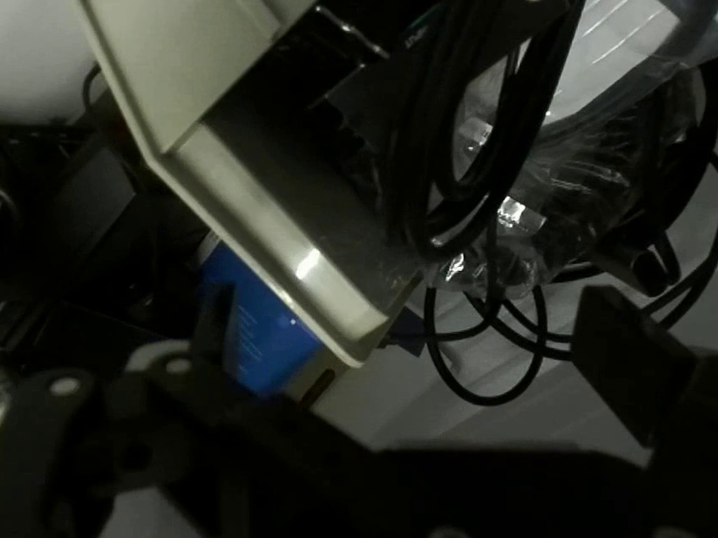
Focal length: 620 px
how far the grey-beige open bin at pixel 298,263 from the spot at pixel 339,80 approximately 0.060m
How far back from the lens is the grey-beige open bin at pixel 298,263? approximately 0.196m
Of the spot at pixel 414,55 and the spot at pixel 631,271, which sits deeper in the scene? the spot at pixel 631,271
Find which of the spot at pixel 339,80 and the spot at pixel 602,124 lies farther from the camera. the spot at pixel 602,124
